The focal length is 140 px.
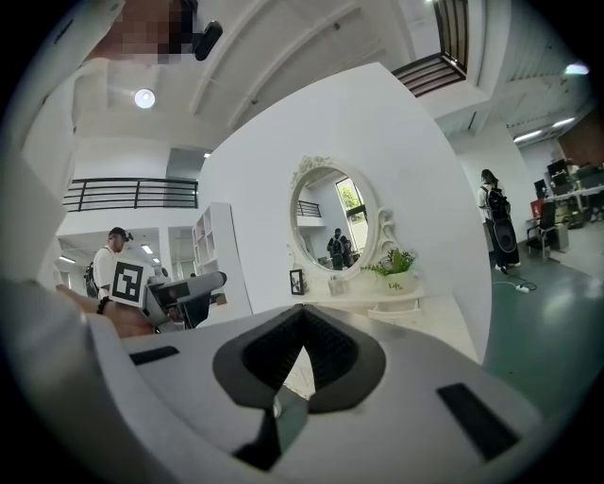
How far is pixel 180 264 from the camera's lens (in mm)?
3274

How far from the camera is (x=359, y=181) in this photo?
598 mm

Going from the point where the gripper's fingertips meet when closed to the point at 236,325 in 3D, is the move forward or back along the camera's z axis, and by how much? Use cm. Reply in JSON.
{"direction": "back", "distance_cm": 3.1}

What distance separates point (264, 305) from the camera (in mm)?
1226

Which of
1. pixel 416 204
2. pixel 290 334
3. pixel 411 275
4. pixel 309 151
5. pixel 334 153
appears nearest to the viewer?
pixel 290 334

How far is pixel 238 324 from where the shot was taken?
77 mm

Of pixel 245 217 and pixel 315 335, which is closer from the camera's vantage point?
pixel 315 335

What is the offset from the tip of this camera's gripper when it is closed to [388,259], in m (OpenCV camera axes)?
(0.332, 0.031, 0.395)

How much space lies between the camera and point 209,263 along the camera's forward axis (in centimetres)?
155.3

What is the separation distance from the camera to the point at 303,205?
0.872 m

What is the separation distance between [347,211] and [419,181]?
35.4cm

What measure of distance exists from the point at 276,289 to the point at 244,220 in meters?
0.739

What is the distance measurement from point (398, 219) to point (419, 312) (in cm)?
37.3

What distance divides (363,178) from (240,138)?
5.340 ft

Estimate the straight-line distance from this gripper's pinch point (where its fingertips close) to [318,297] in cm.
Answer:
64.5

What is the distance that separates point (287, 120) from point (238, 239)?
1.232 meters

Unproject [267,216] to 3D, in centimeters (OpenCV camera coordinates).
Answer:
(-29.1, -16.5, 109.7)

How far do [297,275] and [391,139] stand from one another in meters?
0.873

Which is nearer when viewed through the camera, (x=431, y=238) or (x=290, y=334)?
(x=290, y=334)

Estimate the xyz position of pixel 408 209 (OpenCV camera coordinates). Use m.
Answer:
(0.433, -0.118, 0.512)

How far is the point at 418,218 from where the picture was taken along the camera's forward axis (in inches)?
19.21

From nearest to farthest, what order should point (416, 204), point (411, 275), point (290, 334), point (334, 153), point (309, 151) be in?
point (290, 334), point (411, 275), point (416, 204), point (334, 153), point (309, 151)

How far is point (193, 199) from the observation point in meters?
3.296

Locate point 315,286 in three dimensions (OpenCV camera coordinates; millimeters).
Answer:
(66, 288, 807)

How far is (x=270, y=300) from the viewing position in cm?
115.2

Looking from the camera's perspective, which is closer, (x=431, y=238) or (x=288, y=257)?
(x=431, y=238)

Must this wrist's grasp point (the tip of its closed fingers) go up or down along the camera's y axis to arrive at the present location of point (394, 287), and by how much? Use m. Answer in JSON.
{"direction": "down", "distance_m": 0.124}
